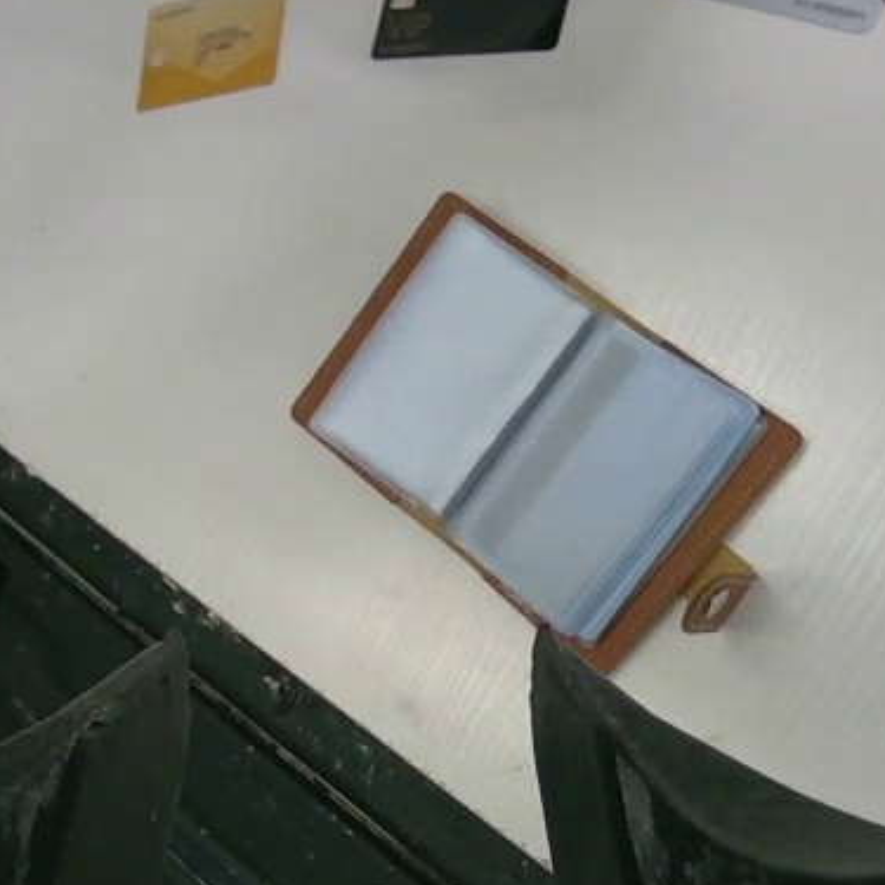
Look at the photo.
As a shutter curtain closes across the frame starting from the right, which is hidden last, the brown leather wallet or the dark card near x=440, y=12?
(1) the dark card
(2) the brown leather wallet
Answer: 1
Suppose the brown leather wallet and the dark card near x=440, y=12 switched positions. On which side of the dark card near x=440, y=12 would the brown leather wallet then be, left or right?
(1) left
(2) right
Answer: 1
